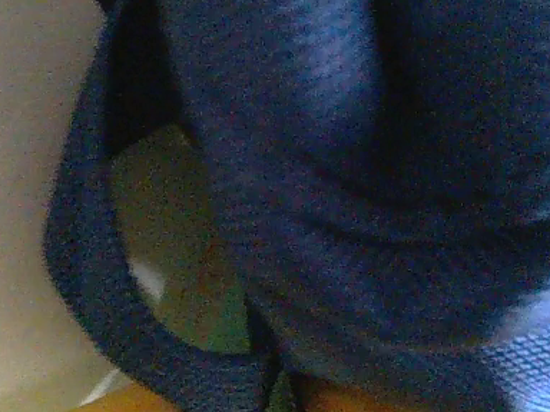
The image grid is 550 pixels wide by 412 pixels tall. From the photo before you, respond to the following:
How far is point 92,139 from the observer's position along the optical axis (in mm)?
60

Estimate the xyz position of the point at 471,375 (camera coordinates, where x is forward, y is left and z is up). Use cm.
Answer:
(5.9, -2.0, -1.7)

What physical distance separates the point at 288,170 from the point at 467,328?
0.069 ft

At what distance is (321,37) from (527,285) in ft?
0.089

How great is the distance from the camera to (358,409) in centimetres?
7.6

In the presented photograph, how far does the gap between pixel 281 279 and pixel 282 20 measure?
0.024 meters

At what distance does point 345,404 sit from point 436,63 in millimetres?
50

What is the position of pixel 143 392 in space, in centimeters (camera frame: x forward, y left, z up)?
(8.1, 1.9, -2.7)

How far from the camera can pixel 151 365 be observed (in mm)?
64

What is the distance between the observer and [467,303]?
1.97 inches

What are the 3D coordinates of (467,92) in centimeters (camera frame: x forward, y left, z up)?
(4.6, -1.5, 0.9)

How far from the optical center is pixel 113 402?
0.256ft

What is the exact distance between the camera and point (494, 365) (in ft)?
0.191

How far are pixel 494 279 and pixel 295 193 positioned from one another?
19 millimetres

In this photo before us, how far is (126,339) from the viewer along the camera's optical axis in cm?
6.3

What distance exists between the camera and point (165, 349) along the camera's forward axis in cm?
6.2

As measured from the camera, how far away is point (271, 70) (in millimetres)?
46
